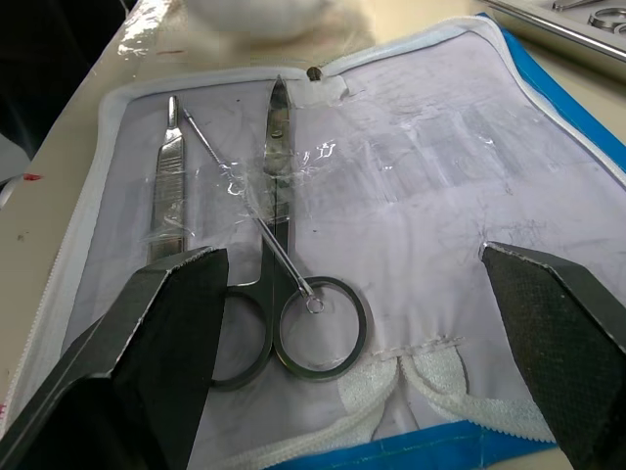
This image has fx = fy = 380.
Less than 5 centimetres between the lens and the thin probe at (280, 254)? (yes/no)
No.
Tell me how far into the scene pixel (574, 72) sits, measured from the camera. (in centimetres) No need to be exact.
17 centimetres.
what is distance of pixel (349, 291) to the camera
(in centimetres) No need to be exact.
10 centimetres.
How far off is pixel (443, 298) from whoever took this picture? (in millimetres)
102 millimetres.
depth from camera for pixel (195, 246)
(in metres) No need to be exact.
0.12 metres.
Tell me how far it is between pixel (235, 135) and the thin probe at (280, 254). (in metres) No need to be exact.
0.07 metres.
